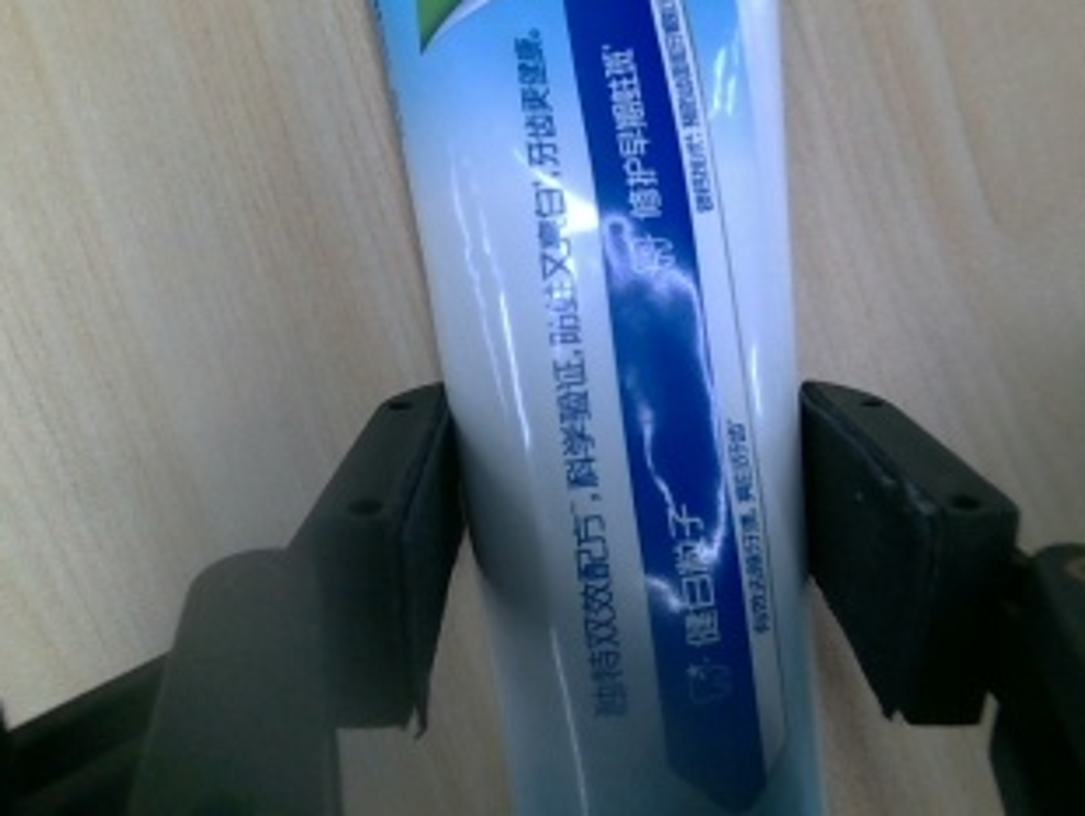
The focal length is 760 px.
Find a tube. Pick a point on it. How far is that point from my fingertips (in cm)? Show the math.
Where the fingertips would meet: at (618, 439), depth ≈ 11.2 cm
Tube: at (589, 85), depth ≈ 7.9 cm
Forward = object depth - fingertip depth = 7.9 - 11.2 = -3.3 cm
Right of the fingertips ≈ -0.6 cm
Down from the fingertips ≈ -3.9 cm
Total distance = sqrt(forward^2 + right^2 + down^2) = sqrt((-3.3)^2 + (-0.6)^2 + (-3.9)^2) = 5.1 cm
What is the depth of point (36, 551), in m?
0.11
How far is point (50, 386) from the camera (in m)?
0.11
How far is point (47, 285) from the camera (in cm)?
10.6
